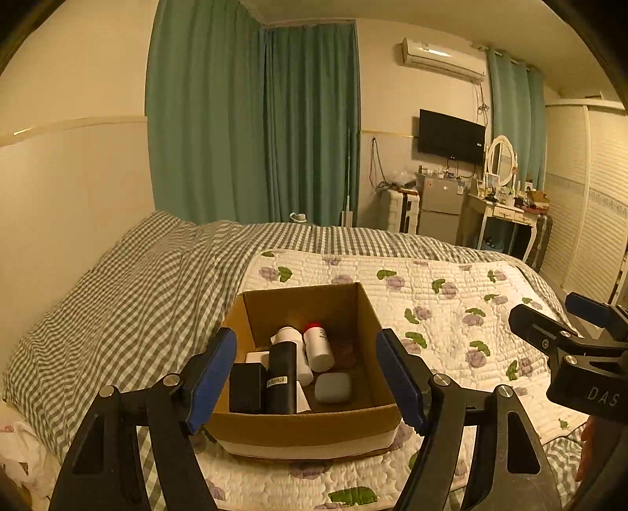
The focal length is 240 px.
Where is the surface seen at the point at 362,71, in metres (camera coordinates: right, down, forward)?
(0.550, -1.851, 1.662)

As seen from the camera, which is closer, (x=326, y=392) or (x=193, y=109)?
(x=326, y=392)

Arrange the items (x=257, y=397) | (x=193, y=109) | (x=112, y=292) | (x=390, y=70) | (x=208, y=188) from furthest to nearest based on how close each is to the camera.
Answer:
(x=390, y=70) > (x=208, y=188) > (x=193, y=109) > (x=112, y=292) > (x=257, y=397)

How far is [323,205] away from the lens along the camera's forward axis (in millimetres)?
2339

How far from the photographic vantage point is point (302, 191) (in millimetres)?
2328

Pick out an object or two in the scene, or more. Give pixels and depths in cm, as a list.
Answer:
- checked bedsheet (130, 298): 37.3 cm

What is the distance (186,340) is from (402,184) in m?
1.883

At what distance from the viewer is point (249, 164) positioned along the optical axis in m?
1.824

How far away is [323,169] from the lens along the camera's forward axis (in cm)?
217.3

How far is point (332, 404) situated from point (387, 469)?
114mm

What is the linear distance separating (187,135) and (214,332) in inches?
46.10

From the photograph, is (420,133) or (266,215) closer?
(420,133)

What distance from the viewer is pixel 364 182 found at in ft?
7.050

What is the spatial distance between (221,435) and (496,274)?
2.270ft

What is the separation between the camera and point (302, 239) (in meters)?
0.671

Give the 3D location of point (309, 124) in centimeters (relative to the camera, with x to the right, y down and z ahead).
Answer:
(5.2, -137.4, 201.1)

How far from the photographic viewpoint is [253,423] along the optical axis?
15.7 centimetres

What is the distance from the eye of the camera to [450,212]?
175.9cm
